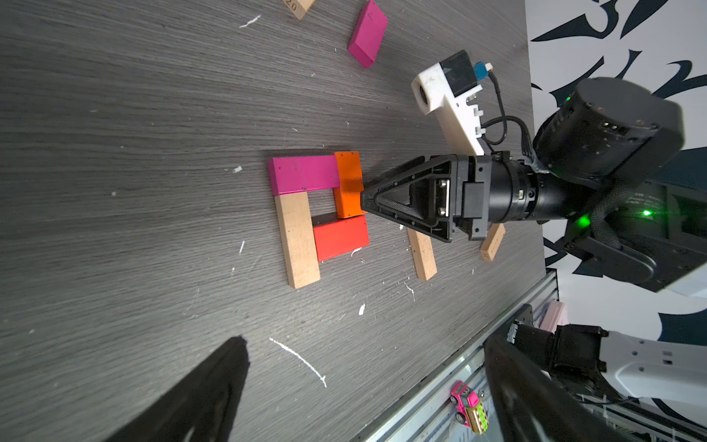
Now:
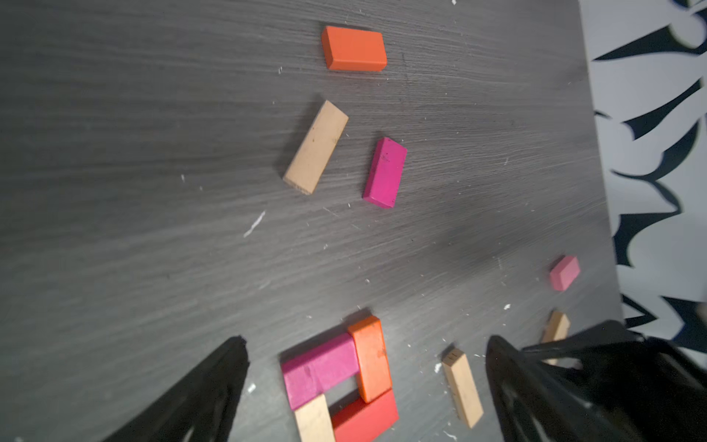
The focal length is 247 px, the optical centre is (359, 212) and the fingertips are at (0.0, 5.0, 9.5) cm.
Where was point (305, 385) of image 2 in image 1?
[292, 176]
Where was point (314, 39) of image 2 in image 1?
out of view
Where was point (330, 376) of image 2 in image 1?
[314, 180]
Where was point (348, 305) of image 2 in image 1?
[330, 135]
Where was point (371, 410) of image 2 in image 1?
[346, 224]
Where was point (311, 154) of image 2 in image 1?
out of view
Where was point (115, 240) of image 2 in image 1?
out of view
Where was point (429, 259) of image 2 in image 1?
[400, 131]
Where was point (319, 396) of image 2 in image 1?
[303, 192]
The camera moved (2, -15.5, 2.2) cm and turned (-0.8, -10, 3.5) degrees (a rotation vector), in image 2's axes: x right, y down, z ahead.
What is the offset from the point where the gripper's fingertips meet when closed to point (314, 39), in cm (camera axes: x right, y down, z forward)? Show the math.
In image 1: out of view, so can't triangulate
Estimated depth: about 22.5 cm
Right of the camera: about -4.2 cm
Down from the camera: about -14.7 cm
From the fingertips = (right, down, depth) - fingertips = (-4.2, -14.7, 22.5) - (0.0, 5.0, 9.5) = (-4.2, -19.7, 13.0) cm
Is that point where the fingertips would close? no
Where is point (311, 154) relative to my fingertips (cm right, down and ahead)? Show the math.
In image 1: out of view, so can't triangulate
Estimated depth: about 20.3 cm
Right of the camera: about -4.0 cm
Down from the camera: about -4.5 cm
From the fingertips = (right, down, depth) - fingertips = (-4.0, -4.5, 20.3) - (0.0, 5.0, 9.5) = (-4.0, -9.5, 10.8) cm
Is that point where the fingertips would close? no
